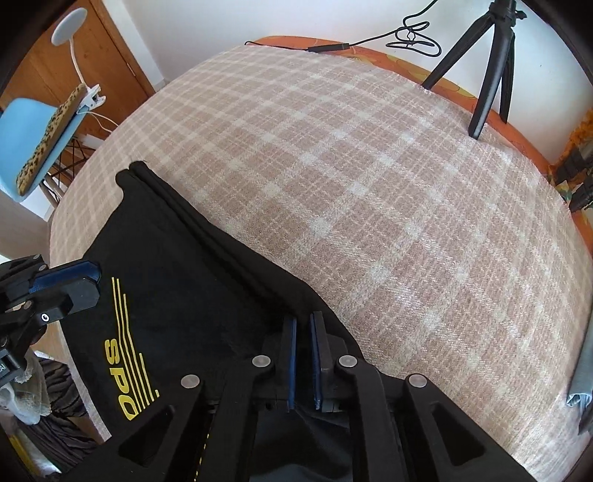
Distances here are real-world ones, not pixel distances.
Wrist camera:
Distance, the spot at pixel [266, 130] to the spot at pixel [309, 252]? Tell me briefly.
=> It comes to 128 millimeters.
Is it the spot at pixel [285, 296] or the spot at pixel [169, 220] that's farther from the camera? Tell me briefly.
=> The spot at pixel [169, 220] sits farther back.
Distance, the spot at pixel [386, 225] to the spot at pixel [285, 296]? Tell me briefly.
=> My estimate is 82 millimeters.
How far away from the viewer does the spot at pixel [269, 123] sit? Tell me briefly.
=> 191 millimeters.
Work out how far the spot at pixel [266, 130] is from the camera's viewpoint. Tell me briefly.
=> I'd estimate 187 millimeters.
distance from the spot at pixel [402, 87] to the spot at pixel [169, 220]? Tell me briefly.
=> Around 284 millimeters, point to point.
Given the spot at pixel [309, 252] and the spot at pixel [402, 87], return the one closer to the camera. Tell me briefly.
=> The spot at pixel [309, 252] is the nearer one.
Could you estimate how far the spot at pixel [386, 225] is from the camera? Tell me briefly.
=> It's about 144 millimeters away.
